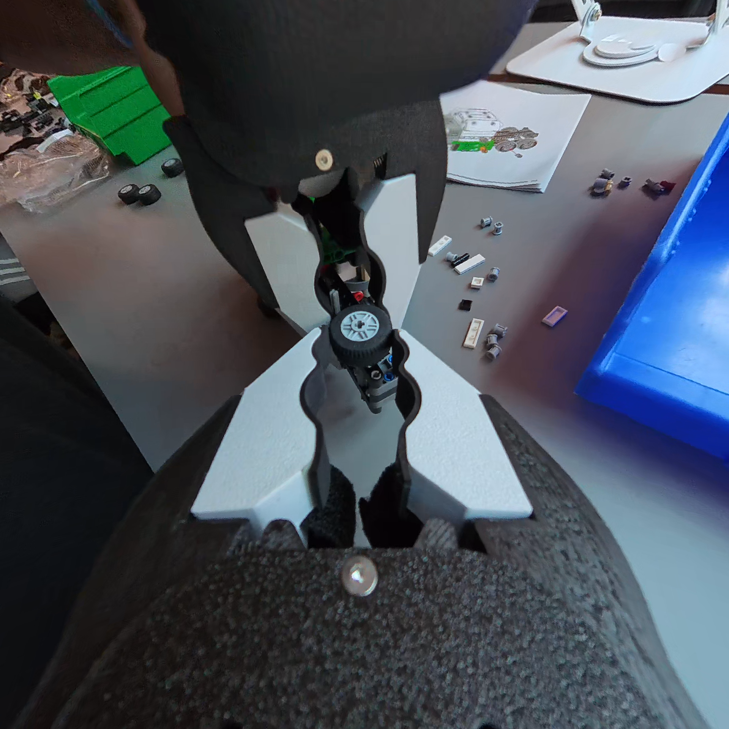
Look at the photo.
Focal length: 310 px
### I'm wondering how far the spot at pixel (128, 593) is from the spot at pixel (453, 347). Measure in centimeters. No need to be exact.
It's about 21 centimeters.

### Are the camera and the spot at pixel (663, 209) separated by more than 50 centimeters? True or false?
False.

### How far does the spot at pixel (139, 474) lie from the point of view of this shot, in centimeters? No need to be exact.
Roughly 22 centimeters from the viewpoint.

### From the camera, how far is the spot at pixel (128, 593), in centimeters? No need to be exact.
The camera is 5 centimeters from the spot at pixel (128, 593).

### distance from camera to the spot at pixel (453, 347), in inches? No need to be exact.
9 inches or so.

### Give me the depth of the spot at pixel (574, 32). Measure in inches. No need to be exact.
Looks like 16 inches.

